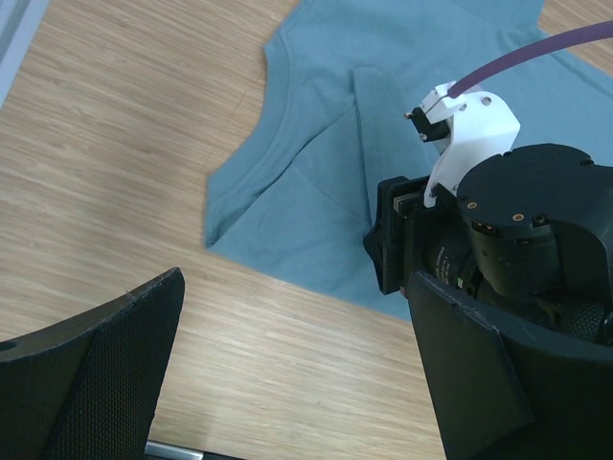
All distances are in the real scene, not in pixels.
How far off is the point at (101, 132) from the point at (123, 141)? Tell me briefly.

About 1.9 centimeters, straight-line.

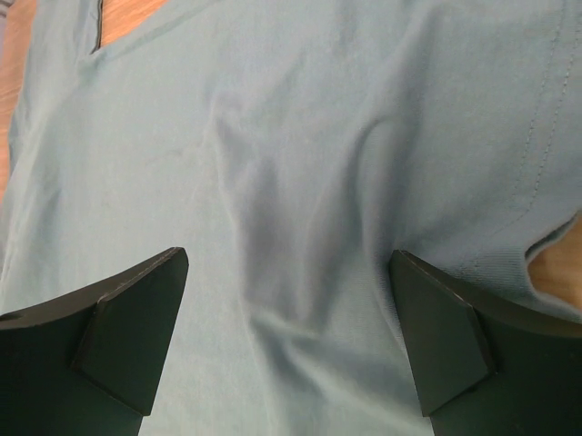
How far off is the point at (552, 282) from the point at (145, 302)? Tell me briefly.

About 13.3 centimeters, straight-line.

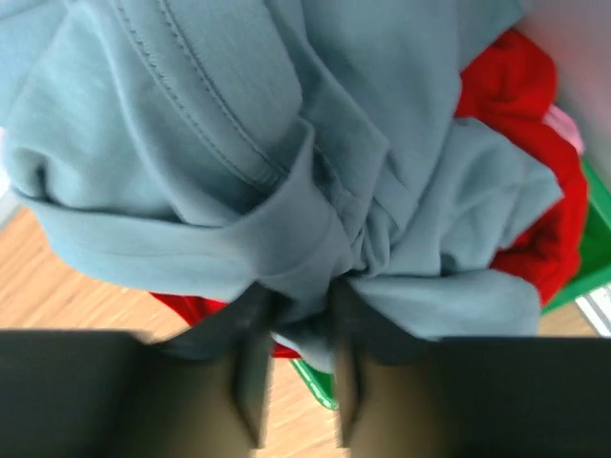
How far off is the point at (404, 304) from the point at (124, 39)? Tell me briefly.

About 12.7 centimeters, straight-line.

